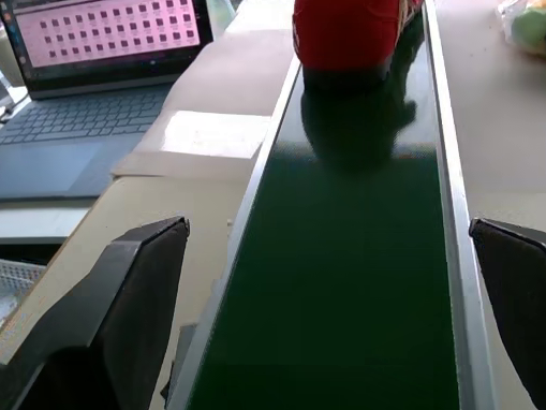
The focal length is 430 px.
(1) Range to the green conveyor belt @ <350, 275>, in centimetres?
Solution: ~14.1 cm
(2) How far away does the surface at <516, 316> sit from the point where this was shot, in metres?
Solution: ~0.080 m
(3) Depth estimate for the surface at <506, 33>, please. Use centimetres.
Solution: ~35.1 cm
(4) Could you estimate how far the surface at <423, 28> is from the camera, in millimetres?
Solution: ~293 mm
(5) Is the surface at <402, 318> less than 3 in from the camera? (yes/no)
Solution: no
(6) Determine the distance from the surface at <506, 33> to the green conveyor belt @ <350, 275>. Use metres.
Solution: ~0.320 m
